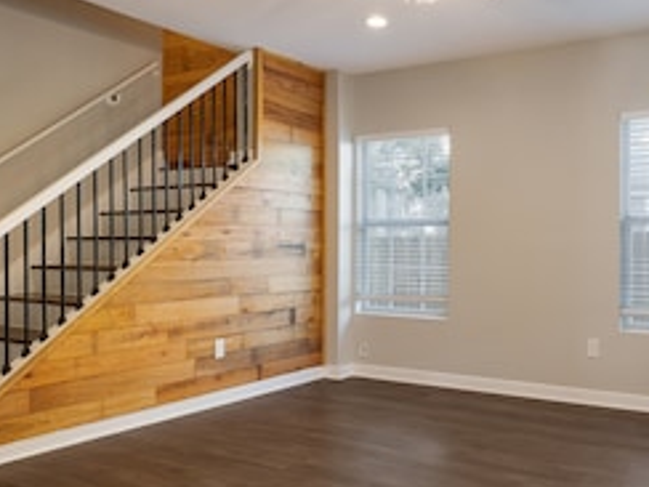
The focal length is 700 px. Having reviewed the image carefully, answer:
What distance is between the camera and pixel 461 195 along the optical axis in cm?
561

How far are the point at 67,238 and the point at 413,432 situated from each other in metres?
3.06

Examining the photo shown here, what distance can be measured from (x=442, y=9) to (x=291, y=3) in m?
0.97

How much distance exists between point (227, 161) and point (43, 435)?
8.28ft

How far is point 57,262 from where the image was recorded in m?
5.44

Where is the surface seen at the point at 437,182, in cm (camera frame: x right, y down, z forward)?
(99, -51, 585)

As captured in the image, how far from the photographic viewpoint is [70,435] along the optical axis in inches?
165

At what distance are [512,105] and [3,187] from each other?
381 centimetres

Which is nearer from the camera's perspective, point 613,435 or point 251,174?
point 613,435

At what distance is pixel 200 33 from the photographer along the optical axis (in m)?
5.23

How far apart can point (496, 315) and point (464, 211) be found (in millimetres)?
880

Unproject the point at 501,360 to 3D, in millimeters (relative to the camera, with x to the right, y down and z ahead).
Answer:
(1425, 932, 5354)

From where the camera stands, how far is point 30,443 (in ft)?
13.1

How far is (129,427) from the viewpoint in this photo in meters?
4.49

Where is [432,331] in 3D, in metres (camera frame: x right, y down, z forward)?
(0.94, 0.75, 5.77)

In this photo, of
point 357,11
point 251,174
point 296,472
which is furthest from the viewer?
point 251,174

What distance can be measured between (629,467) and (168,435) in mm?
2672

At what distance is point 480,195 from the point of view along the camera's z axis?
5.49 meters

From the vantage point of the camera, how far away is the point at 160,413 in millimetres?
4702

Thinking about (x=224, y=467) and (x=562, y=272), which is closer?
(x=224, y=467)

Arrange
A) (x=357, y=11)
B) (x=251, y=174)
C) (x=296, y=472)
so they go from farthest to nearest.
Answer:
(x=251, y=174) → (x=357, y=11) → (x=296, y=472)

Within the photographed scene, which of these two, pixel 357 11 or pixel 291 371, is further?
pixel 291 371

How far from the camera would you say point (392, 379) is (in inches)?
236
